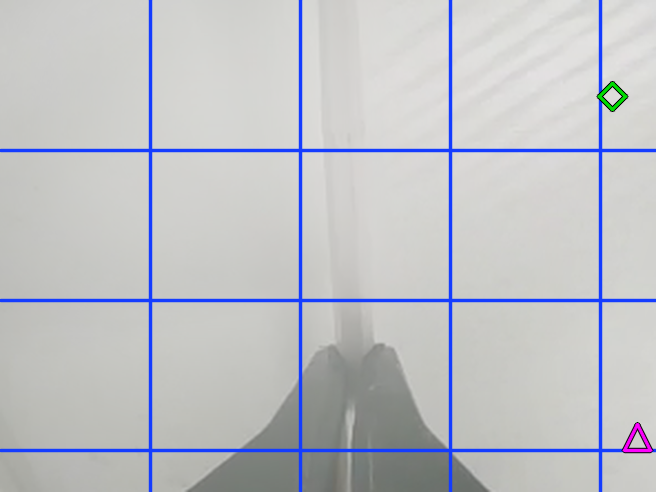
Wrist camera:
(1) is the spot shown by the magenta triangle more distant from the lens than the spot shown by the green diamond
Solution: yes
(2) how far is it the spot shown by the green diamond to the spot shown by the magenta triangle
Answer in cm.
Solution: 8.9 cm
